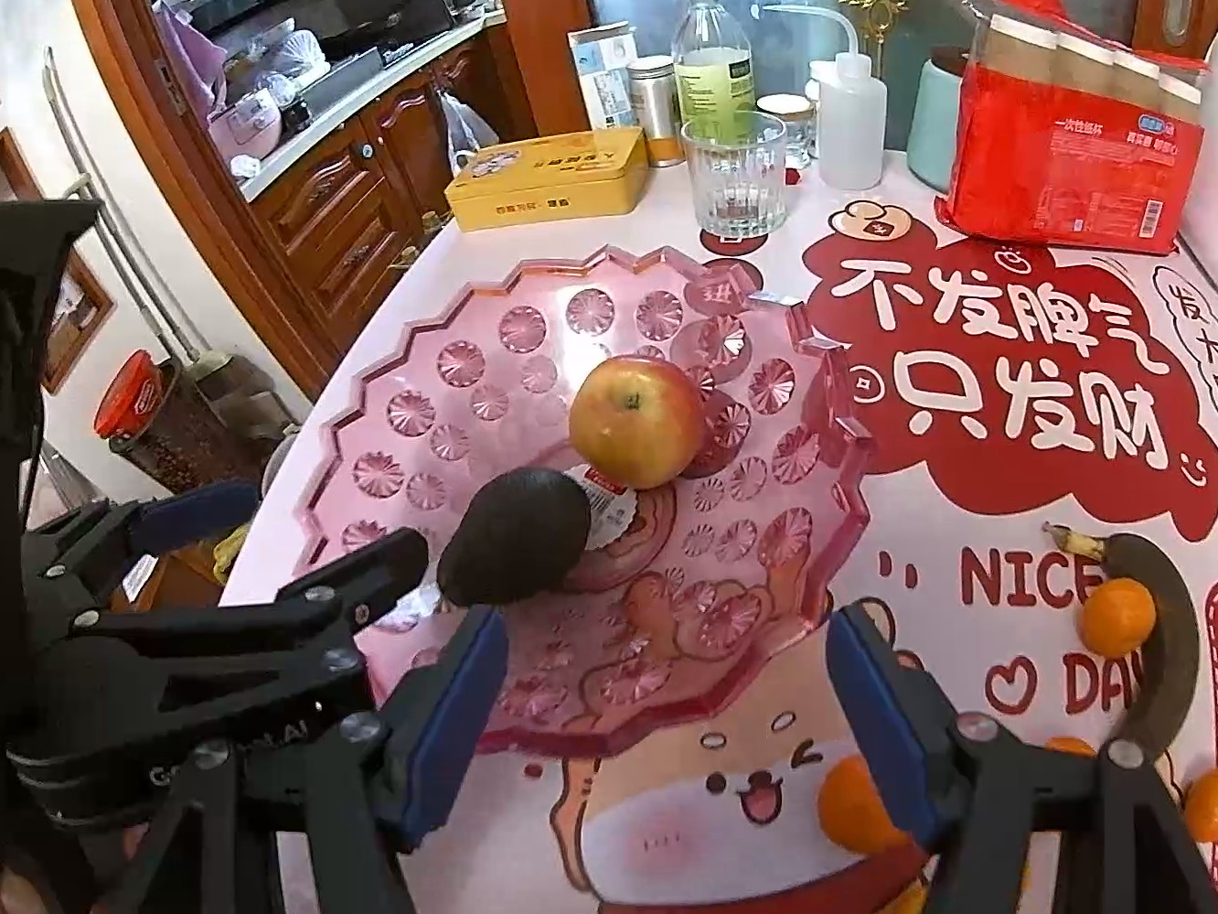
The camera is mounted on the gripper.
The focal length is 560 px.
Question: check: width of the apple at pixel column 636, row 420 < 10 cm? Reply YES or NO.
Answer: YES

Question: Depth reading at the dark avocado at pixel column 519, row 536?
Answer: About 24.0 cm

